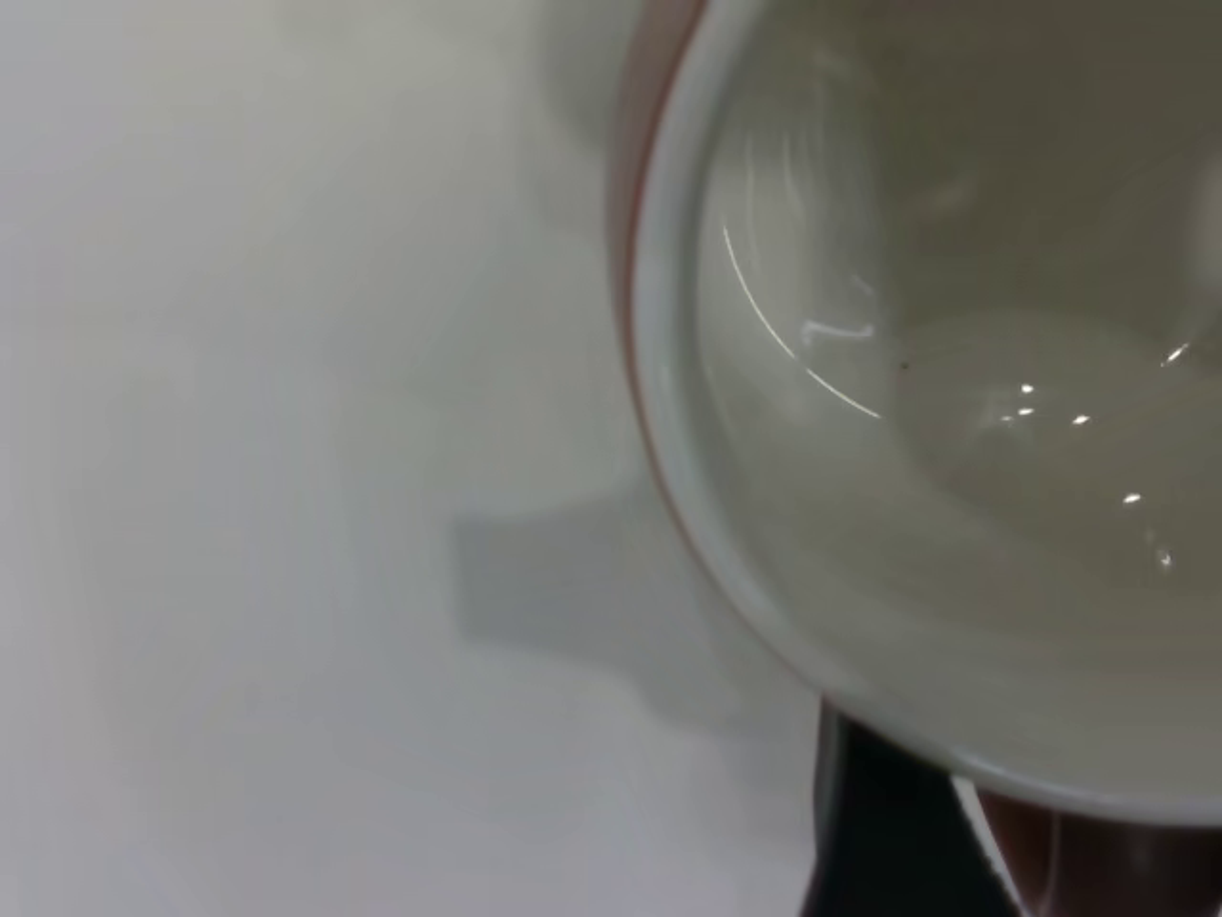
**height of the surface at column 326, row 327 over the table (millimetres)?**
about 0 mm

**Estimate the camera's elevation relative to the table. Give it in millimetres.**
about 189 mm

